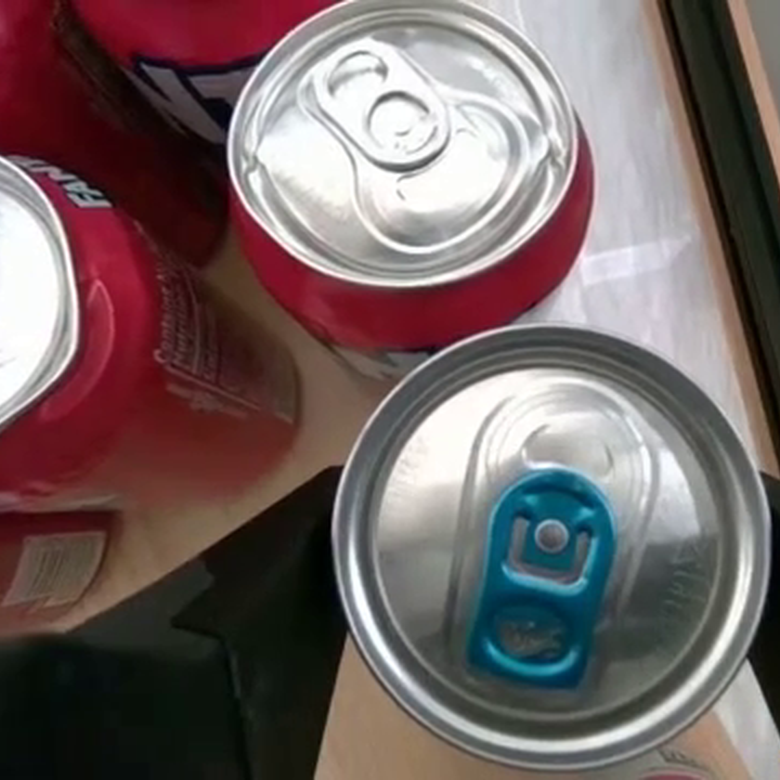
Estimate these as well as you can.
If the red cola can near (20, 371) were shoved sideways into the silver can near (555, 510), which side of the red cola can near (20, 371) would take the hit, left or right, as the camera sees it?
right
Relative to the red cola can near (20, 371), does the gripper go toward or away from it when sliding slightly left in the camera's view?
toward
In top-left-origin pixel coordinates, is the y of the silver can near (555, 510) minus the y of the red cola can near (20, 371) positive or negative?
positive
